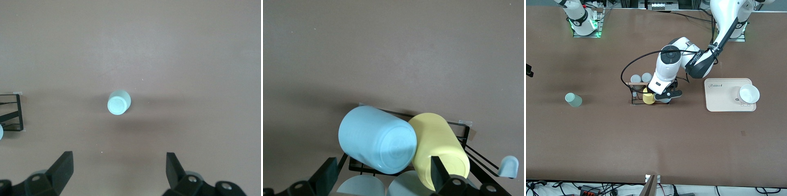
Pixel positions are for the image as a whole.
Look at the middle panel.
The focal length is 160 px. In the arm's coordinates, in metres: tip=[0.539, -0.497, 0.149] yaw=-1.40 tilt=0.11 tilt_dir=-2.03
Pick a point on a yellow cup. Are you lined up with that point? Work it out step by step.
Yellow cup: at (438, 149)
Where the gripper would land: (384, 159)
Gap right in the image ≈ 0.057 m
Gap up in the image ≈ 0.008 m
Image right, in the arm's axes = (cos(yaw), sin(yaw)) = (cos(-1.40), sin(-1.40)) = (0.170, -0.985)
Image up, in the arm's axes = (-sin(yaw), cos(yaw)) = (0.985, 0.170)
Move = gap right × image right + gap up × image up = 0.057 × (0.170, -0.985) + 0.008 × (0.985, 0.170) = (0.018, -0.055) m
New position = tip + move = (0.539, -0.497) + (0.018, -0.055) = (0.557, -0.552) m
Length of the move = √(0.018² + (-0.055)²) = 0.058 m
Lined up (within 0.02 m)? 0.058 ≥ 0.02, so no
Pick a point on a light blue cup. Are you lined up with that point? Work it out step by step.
Light blue cup: at (377, 139)
Where the gripper would land: (384, 159)
Gap right in the image ≈ -0.006 m
Gap up in the image ≈ 0.022 m
Image right, in the arm's axes = (cos(yaw), sin(yaw)) = (cos(-1.40), sin(-1.40)) = (0.170, -0.985)
Image up, in the arm's axes = (-sin(yaw), cos(yaw)) = (0.985, 0.170)
Move = gap right × image right + gap up × image up = -0.006 × (0.170, -0.985) + 0.022 × (0.985, 0.170) = (0.021, 0.010) m
New position = tip + move = (0.539, -0.497) + (0.021, 0.010) = (0.560, -0.487) m
Length of the move = √(0.021² + 0.010²) = 0.023 m
Lined up (within 0.02 m)? 0.023 ≥ 0.02, so no
